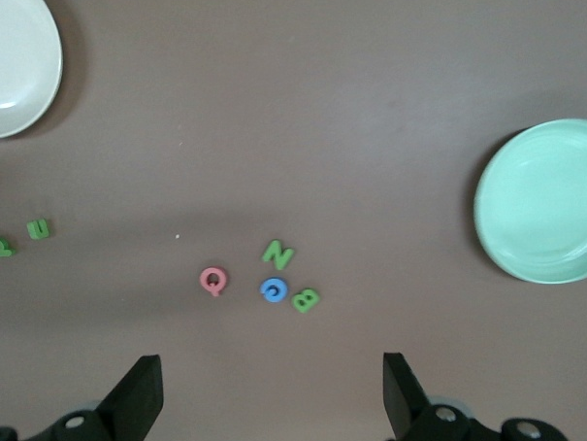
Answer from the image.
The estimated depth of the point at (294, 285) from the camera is 49.4 centimeters.
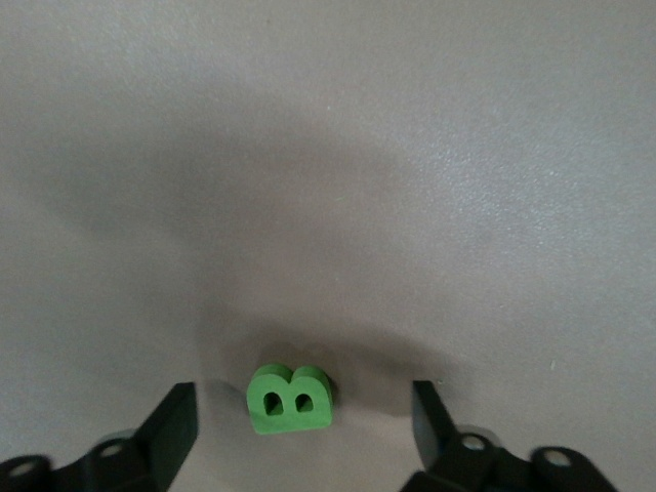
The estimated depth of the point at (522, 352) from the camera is 14.9 centimeters.
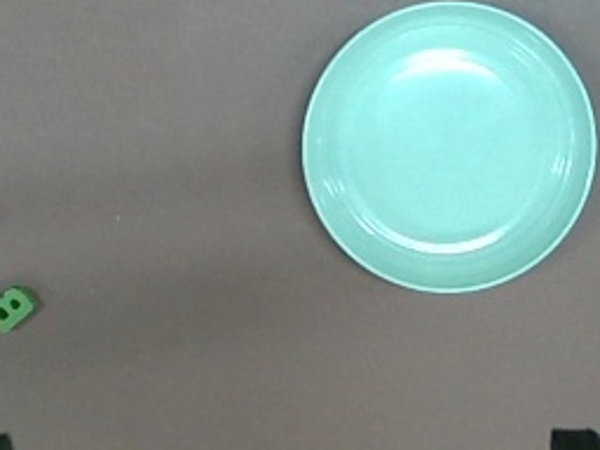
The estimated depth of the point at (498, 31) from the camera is 59.9 centimeters.
